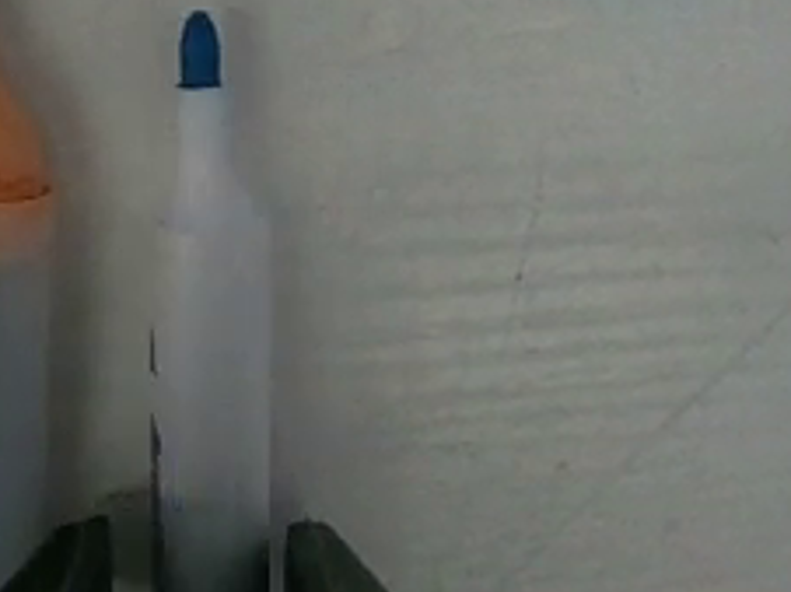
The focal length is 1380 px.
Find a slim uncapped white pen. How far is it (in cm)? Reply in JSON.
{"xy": [215, 464], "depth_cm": 14.4}
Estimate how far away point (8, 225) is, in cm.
13.3
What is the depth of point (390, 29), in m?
0.14
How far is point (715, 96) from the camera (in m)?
0.14
